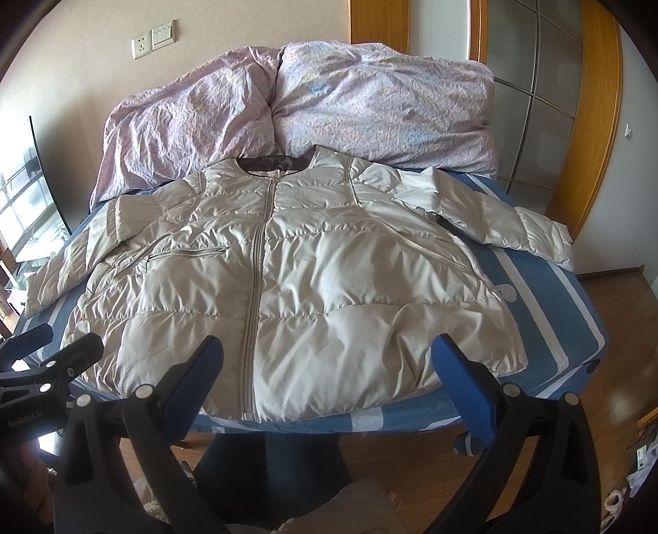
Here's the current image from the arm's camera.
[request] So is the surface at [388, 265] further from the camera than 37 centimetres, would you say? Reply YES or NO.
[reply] NO
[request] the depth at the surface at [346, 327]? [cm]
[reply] 22.0 centimetres
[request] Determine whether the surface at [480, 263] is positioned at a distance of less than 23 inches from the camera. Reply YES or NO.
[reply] YES
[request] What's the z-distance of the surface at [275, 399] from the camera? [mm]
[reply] 188 millimetres
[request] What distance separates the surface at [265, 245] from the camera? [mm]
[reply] 305 millimetres
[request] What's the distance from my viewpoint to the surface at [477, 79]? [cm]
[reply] 40.6 centimetres
